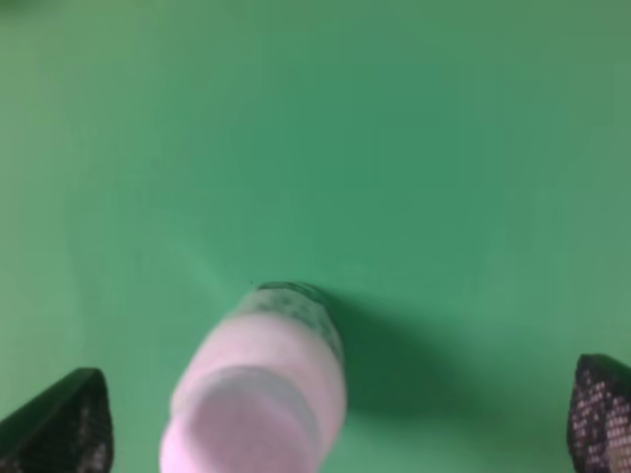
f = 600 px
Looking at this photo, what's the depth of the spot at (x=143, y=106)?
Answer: 31.6 centimetres.
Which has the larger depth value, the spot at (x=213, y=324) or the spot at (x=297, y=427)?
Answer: The spot at (x=213, y=324).
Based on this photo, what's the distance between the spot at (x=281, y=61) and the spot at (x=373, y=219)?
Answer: 9.5 centimetres.
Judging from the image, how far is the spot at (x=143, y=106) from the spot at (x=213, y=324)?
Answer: 12.0 centimetres.
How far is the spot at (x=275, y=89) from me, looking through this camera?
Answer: 31.5 centimetres.
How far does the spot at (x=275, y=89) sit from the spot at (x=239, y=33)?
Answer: 3.5 centimetres.
